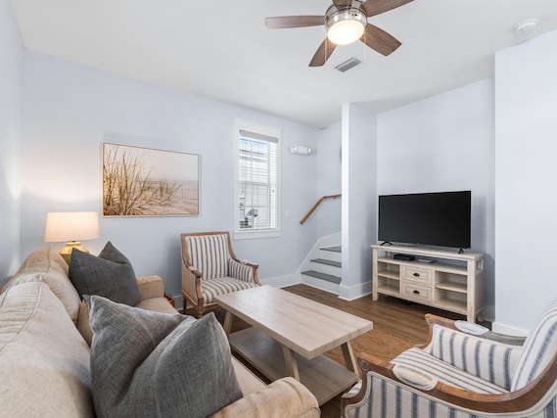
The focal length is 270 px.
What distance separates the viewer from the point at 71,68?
109 inches

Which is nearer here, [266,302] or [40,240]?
[266,302]

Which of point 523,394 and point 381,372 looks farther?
point 381,372

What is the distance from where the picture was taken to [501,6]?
1.97 metres

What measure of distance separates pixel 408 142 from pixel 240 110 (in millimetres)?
2458

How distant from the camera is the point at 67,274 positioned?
1.79m

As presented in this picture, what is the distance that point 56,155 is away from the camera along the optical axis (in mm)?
2704

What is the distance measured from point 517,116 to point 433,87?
109 cm

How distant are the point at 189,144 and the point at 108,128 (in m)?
0.87

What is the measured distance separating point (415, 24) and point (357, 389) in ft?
8.54

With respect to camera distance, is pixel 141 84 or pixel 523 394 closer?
pixel 523 394

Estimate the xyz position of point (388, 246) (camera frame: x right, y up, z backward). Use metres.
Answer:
(1.51, -0.51, -3.69)

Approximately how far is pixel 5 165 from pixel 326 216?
4.15 m

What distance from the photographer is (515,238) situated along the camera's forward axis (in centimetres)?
248

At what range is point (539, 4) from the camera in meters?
1.96

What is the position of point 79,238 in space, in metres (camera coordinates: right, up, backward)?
(-1.74, -0.26, -2.41)

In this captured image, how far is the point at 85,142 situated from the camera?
9.34 ft

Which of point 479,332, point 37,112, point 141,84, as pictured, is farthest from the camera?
point 141,84

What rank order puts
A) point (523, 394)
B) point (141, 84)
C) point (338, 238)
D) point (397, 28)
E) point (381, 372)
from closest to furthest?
point (523, 394) → point (381, 372) → point (397, 28) → point (141, 84) → point (338, 238)

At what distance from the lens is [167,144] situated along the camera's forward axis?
131 inches

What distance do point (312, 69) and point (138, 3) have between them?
162 centimetres

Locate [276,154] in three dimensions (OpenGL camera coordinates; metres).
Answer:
(-0.03, 0.88, -4.37)

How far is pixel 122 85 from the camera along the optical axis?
120 inches
